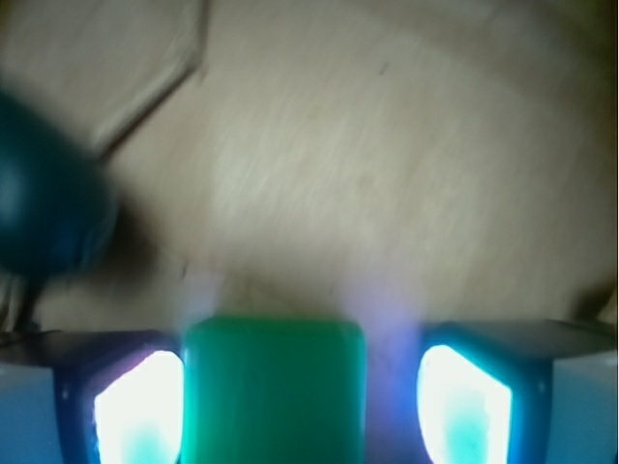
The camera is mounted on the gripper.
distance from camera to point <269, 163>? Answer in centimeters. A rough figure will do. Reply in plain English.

Looking through the camera, point <269, 163> is about 7 centimetres away.

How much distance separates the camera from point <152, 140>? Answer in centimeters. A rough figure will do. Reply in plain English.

The camera is separated from point <152, 140> by 7 centimetres.

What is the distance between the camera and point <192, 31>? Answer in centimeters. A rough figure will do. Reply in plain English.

The range from the camera to point <192, 31> is 8 centimetres.

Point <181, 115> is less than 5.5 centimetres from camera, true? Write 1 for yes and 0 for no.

0

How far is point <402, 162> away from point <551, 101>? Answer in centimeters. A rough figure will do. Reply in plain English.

Going straight from point <402, 162> to point <551, 101> covers 4 centimetres.

